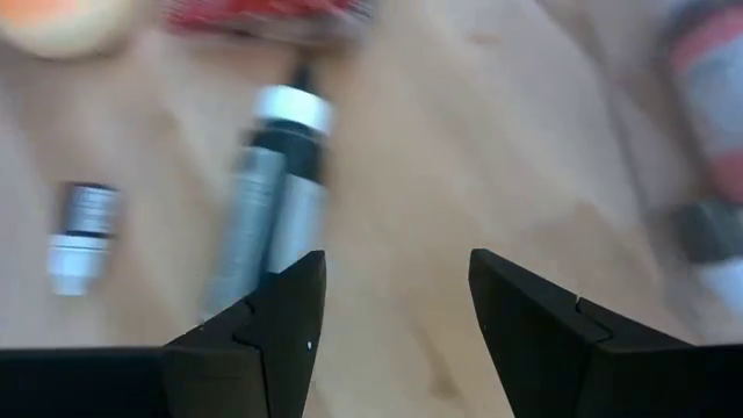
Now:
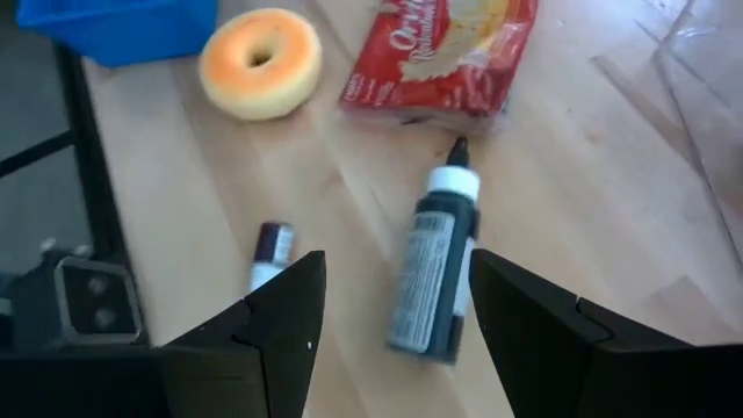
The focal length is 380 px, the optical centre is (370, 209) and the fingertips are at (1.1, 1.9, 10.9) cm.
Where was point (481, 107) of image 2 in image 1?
[322, 7]
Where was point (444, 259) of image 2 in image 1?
[268, 206]
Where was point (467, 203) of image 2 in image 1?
[301, 134]
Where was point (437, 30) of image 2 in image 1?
out of view
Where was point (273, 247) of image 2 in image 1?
[78, 215]
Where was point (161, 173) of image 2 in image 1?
out of view
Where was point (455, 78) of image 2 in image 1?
out of view
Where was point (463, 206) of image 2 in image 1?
[294, 137]
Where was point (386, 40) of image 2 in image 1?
out of view
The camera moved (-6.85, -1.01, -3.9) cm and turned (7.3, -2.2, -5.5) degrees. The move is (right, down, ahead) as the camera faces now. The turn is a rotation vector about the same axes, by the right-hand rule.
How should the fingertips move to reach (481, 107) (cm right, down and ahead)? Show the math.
Match in image 1: (322, 7)
Lens distortion: small
With the camera's turn undone = (322, 7) rotated by (-7.3, 2.2, 5.5) degrees = (355, 63)
Parallax in x = 355 - 481 = -126 px
Pixels from centre = 355 - 370 = -15 px
Depth = (focal length * move right - pixels from centre * move ahead) / parallax = (380 * (-6.85) - (-15) * (-3.9)) / (-126) = (-2603 - 58.5) / (-126) = -2661.5 / (-126) = 21.1 cm
Right of the camera = (x - centre x) * depth / focal length = (481 - 370) * 21.1 / 380 = 6.2 cm
Down from the camera = (y - centre y) * depth / focal length = (107 - 209) * 21.1 / 380 = -5.7 cm
From the fingertips = (right, down, depth) - fingertips = (6.2, -5.7, 21.1) - (1.1, 1.9, 10.9) = (5.1, -7.6, 10.2) cm
Between the fingers? no
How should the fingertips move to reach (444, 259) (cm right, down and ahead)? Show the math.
Match in image 1: (268, 206)
Lens distortion: small
With the camera's turn undone = (268, 206) rotated by (-7.3, 2.2, 5.5) degrees = (281, 245)
Parallax in x = 281 - 444 = -163 px
Pixels from centre = 281 - 370 = -89 px
Depth = (focal length * move right - pixels from centre * move ahead) / parallax = (380 * (-6.85) - (-89) * (-3.9)) / (-163) = (-2603 - 347.1) / (-163) = -2950.1 / (-163) = 18.1 cm
Right of the camera = (x - centre x) * depth / focal length = (444 - 370) * 18.1 / 380 = 3.5 cm
Down from the camera = (y - centre y) * depth / focal length = (259 - 209) * 18.1 / 380 = 2.4 cm
From the fingertips = (right, down, depth) - fingertips = (3.5, 2.4, 18.1) - (1.1, 1.9, 10.9) = (2.4, 0.5, 7.2) cm
Between the fingers? no
